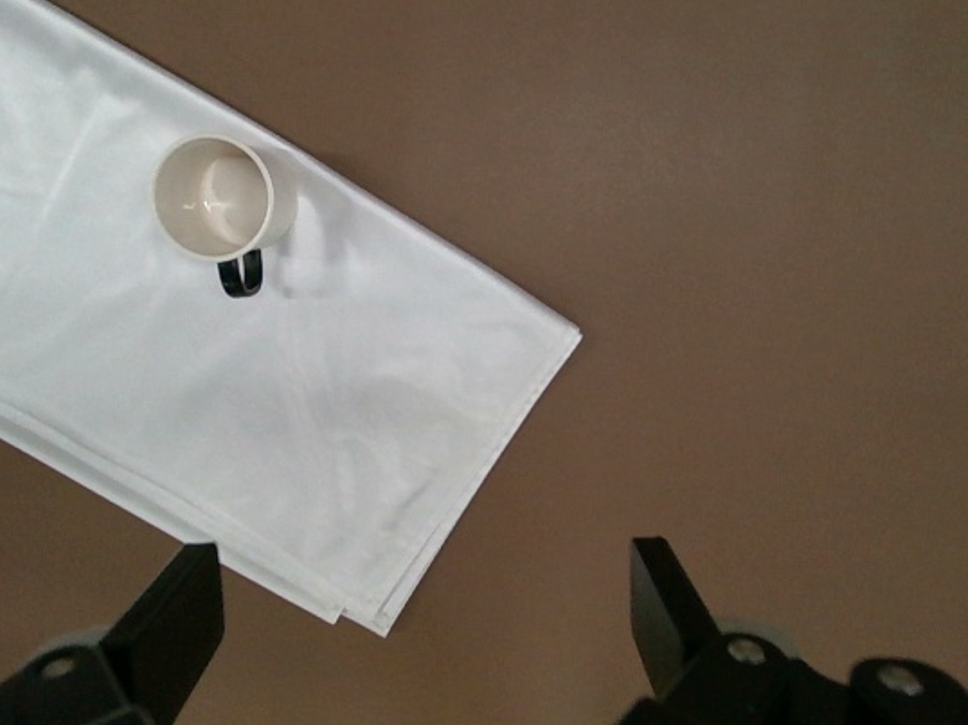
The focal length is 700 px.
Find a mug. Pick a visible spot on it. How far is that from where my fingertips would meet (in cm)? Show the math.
Where the fingertips would meet: pixel (428, 549), depth ≈ 16.4 cm
Mug: pixel (224, 193), depth ≈ 58.5 cm
Forward = object depth - fingertip depth = 58.5 - 16.4 = 42.1 cm
Right of the fingertips ≈ -20.0 cm
Down from the fingertips ≈ -14.6 cm
Total distance = √(forward² + right² + down²) = √(42.1² + (-20.0)² + (-14.6)²) = 48.8 cm
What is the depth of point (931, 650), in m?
0.622
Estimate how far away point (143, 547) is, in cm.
62.4
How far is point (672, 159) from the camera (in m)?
0.576
